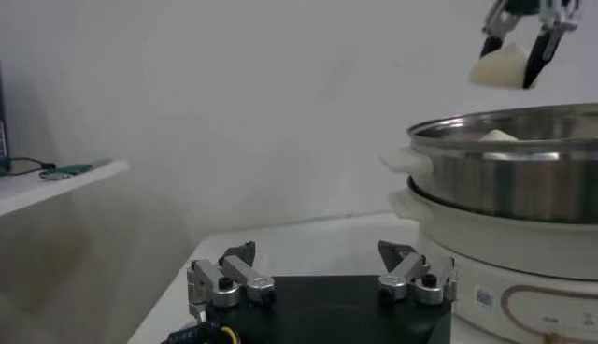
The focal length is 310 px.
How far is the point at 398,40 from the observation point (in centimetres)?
63.6

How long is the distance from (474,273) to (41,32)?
91.7cm

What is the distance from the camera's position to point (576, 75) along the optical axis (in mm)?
635

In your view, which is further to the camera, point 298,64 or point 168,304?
point 298,64

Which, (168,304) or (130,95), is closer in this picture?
(168,304)

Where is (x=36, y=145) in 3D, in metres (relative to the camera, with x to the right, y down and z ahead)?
(-0.620, -0.069, 0.711)

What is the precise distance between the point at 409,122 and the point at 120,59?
64.8 cm

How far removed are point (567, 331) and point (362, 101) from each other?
0.502m

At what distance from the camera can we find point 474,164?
0.975 ft

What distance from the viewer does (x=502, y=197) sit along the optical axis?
0.286 meters

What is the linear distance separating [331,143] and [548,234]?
0.461 metres

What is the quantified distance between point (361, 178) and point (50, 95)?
0.727m

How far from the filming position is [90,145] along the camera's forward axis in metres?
0.706

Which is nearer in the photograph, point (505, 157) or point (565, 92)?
point (505, 157)

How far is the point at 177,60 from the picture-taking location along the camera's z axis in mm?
660

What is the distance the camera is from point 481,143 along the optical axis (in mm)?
287

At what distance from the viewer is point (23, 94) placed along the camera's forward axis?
687mm

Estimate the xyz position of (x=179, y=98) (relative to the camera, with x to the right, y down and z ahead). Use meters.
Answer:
(-0.270, -0.169, 0.677)

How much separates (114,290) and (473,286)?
829 millimetres

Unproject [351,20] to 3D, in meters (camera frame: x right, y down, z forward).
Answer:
(0.103, -0.319, 0.630)

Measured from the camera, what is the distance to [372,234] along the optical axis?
61.9 centimetres

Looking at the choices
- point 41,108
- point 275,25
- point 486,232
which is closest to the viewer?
point 486,232

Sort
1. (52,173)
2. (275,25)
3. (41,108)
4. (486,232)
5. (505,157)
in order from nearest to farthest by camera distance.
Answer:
(505,157)
(486,232)
(52,173)
(275,25)
(41,108)
